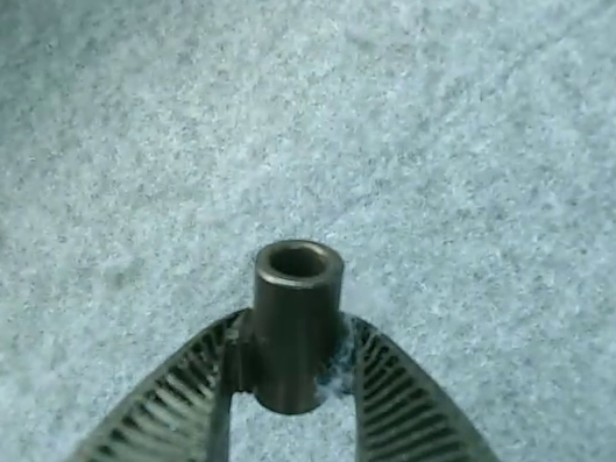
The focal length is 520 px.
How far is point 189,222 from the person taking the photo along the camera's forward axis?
0.667ft

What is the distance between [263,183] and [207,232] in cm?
2.8

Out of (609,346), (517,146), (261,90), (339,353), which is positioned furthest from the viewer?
(261,90)

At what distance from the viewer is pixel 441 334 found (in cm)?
16.6

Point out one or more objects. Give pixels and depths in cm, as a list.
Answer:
- black sleeve (297,319): 10.6 cm

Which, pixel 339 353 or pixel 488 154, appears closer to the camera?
pixel 339 353

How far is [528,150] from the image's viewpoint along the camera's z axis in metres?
0.171

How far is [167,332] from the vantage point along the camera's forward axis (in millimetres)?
195

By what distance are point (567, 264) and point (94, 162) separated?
18.5cm

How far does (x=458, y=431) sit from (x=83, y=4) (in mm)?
249

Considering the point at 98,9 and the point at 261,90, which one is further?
the point at 98,9

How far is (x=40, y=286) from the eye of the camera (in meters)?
0.217

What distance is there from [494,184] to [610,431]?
80 millimetres

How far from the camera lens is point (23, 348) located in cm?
21.2

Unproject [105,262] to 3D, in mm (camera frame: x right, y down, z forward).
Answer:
(-80, 12, 210)

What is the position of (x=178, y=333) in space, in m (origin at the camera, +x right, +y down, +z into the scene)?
(-0.047, 0.037, 0.194)

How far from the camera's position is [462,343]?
0.163 m

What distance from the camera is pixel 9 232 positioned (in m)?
0.229
